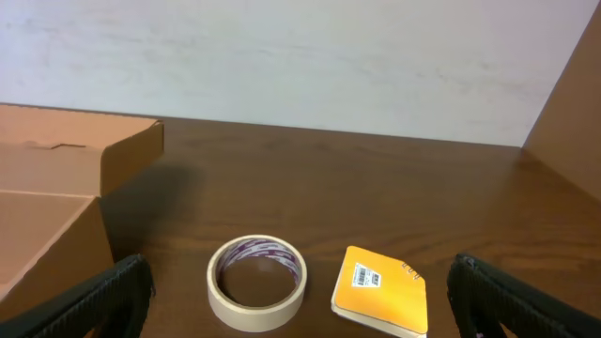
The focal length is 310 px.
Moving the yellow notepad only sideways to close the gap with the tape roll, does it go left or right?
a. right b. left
b.
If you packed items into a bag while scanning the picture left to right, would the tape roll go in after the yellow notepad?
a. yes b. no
b.
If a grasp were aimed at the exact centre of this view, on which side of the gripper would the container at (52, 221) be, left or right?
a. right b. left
b.
